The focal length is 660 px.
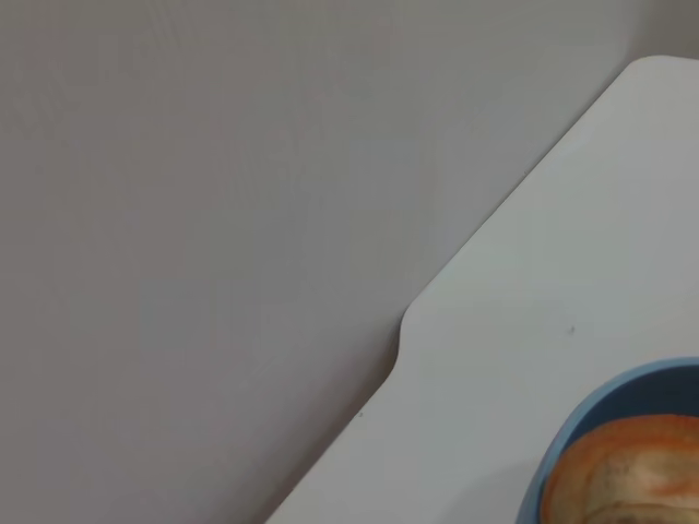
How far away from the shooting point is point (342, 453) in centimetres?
38.5

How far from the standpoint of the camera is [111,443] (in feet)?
0.960

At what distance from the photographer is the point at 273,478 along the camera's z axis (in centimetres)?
39.4

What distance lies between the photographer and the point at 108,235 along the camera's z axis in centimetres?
25.5

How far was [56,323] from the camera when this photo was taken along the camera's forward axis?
25.1 centimetres

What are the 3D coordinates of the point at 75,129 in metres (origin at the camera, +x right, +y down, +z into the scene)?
(-0.092, -0.047, 0.232)

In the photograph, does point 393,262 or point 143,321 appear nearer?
point 143,321

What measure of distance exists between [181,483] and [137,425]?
53mm

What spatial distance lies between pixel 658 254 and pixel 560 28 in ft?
0.582

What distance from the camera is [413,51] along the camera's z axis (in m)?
0.362

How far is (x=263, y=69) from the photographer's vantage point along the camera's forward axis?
0.936 feet

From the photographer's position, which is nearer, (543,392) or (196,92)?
(196,92)

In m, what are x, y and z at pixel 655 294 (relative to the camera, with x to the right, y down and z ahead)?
(0.196, 0.018, 0.420)

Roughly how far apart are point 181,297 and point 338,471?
14.8 centimetres

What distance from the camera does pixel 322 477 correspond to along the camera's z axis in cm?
37.6

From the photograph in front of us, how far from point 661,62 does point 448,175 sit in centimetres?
30.9

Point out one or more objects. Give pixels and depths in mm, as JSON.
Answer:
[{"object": "blank grey wall", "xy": [197, 218], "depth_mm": 285}]

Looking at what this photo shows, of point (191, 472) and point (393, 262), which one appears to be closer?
point (191, 472)
